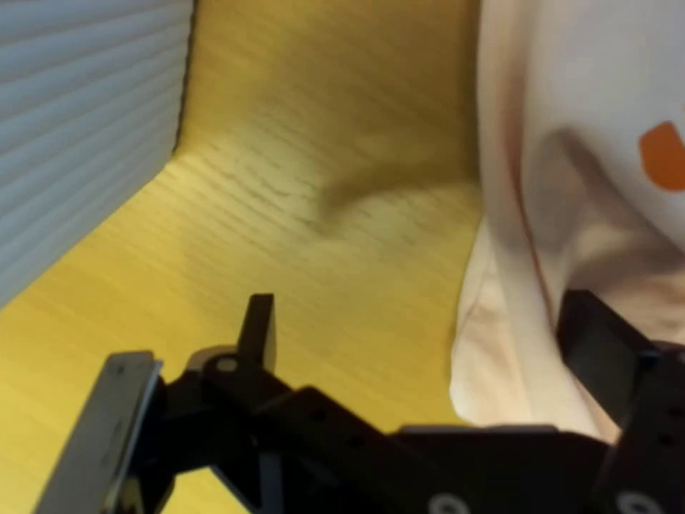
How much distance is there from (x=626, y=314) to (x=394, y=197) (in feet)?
0.263

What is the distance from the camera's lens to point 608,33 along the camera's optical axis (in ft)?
0.444

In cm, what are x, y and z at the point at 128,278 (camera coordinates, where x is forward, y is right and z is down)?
(21.7, -9.0, 0.9)

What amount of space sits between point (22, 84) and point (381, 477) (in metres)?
0.090

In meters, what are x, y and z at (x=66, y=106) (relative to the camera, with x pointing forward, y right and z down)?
(0.107, -0.057, -0.031)

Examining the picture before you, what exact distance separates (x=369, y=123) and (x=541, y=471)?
0.379 feet

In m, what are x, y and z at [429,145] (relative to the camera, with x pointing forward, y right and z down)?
(0.168, 0.028, -0.036)

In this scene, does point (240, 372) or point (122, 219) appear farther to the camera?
point (122, 219)

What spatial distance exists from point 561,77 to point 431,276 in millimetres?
78

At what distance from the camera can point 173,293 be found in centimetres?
21.6

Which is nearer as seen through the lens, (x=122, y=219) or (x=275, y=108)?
(x=275, y=108)

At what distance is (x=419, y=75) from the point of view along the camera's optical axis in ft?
0.525

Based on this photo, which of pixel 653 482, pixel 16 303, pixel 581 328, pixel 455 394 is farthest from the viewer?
pixel 16 303

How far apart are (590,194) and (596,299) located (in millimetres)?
30

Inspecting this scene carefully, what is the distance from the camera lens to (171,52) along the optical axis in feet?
0.505

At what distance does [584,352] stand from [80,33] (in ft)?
0.484

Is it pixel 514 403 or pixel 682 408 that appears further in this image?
pixel 514 403

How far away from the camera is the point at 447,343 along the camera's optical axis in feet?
0.658

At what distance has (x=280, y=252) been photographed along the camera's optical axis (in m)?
0.196

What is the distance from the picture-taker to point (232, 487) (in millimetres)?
109

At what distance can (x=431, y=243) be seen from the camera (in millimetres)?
183

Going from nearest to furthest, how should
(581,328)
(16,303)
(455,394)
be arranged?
(581,328)
(455,394)
(16,303)

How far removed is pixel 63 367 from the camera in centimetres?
25.0
